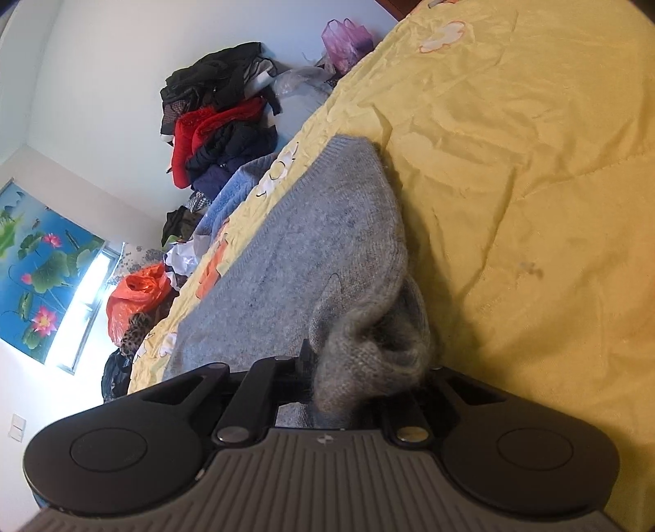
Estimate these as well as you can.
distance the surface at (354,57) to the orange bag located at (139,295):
1.591 metres.
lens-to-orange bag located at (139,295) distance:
0.841 metres.
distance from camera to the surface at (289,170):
0.379 metres.
